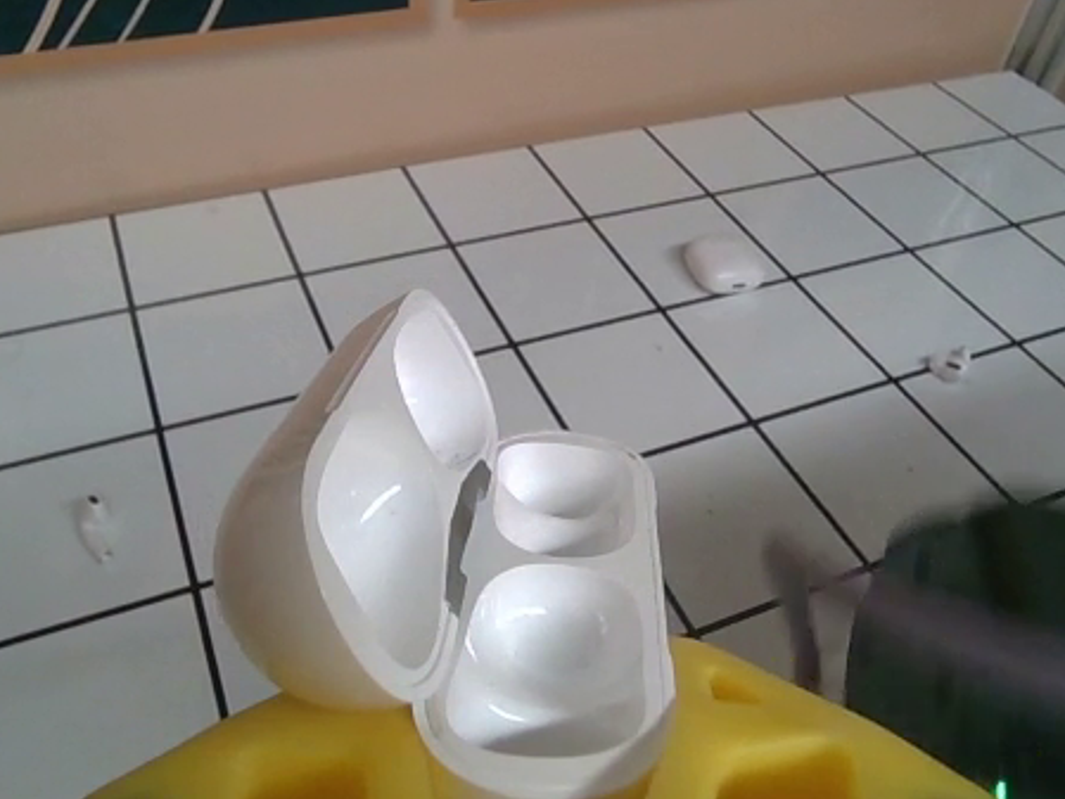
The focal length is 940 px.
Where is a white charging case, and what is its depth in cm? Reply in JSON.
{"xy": [513, 619], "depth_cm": 8.4}
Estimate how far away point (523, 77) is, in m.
0.678
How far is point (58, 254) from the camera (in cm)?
57.6
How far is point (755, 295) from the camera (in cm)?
59.5
